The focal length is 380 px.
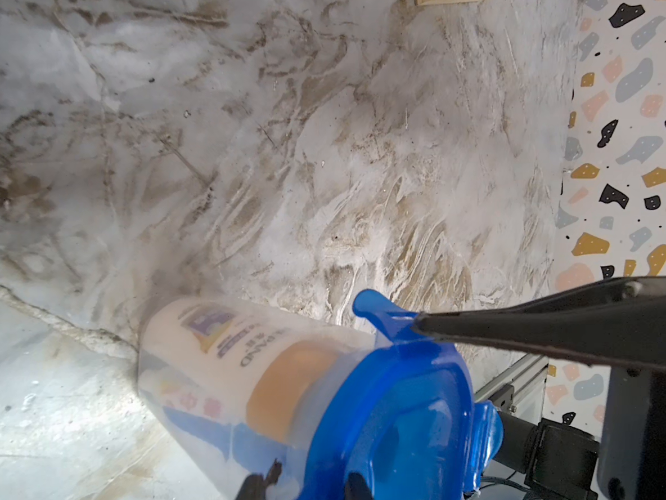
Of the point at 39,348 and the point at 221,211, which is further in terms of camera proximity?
the point at 221,211

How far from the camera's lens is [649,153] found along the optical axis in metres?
0.660

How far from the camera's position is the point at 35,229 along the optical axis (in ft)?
0.510

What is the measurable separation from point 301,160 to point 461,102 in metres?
0.231

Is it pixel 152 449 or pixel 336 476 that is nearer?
pixel 336 476

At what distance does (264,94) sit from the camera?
0.770 ft

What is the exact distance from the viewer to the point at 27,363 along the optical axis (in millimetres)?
155

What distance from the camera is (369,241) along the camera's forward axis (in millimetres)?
322

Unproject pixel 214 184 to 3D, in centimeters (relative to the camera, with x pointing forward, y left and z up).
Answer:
(21.5, 6.8, 3.4)

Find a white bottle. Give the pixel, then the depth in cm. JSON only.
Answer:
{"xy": [220, 360], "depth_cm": 14.1}

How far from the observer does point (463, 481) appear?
137 mm

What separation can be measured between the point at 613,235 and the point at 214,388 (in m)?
0.771

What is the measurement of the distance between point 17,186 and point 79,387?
0.089 meters

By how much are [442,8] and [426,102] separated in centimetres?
8.0

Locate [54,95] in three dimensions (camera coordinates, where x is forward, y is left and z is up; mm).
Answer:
(158, 119, 61)

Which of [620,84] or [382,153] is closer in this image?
[382,153]

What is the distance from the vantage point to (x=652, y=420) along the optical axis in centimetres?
12.2

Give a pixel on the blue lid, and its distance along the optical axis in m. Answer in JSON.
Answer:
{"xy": [407, 436], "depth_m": 0.120}

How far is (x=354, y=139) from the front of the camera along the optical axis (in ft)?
0.974

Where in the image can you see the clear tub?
[185,430]

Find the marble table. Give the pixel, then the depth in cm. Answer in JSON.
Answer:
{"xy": [68, 102], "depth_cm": 16.2}
